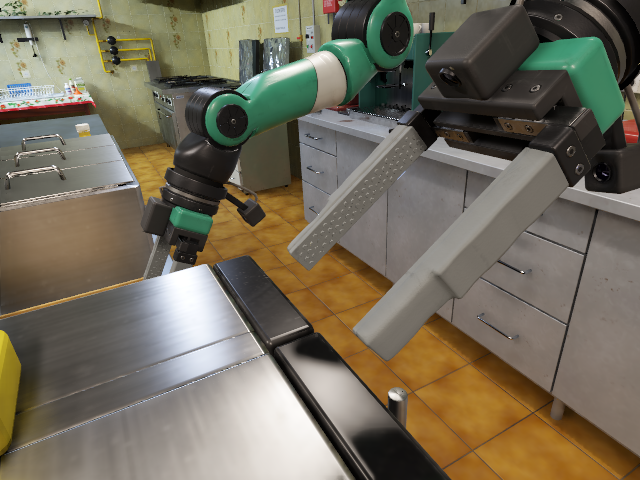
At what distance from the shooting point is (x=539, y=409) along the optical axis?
1.615 metres

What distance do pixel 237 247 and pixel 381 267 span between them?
3.870 ft

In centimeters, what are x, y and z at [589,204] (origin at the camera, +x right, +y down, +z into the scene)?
(74.1, -9.8, 116.4)

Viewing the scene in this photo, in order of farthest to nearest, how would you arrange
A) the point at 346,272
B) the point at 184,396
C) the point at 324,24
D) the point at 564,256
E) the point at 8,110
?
the point at 8,110 > the point at 324,24 > the point at 346,272 > the point at 564,256 > the point at 184,396

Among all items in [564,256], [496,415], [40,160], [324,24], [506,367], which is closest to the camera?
[40,160]

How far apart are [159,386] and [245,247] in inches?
111.37

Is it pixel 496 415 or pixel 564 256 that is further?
pixel 496 415

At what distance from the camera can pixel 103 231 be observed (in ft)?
2.510

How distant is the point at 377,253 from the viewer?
2263 millimetres

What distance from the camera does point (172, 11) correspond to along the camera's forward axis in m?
5.766

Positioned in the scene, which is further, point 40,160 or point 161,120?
point 161,120

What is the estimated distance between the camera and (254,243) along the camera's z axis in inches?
120.03

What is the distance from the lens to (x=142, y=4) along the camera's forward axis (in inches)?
219.48

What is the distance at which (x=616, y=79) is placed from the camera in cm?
18.7

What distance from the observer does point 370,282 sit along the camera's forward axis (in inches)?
98.24

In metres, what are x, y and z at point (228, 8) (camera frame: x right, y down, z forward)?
(-1.077, -2.725, 4.987)

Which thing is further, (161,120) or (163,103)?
(161,120)

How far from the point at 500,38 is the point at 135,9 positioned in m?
6.621

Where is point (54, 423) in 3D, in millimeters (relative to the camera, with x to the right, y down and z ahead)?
(-117, 81, 187)

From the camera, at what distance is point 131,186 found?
76.6 cm

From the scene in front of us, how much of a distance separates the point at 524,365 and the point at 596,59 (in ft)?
5.323

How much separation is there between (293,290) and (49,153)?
1.607 metres

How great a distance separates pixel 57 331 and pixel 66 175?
69.5 centimetres
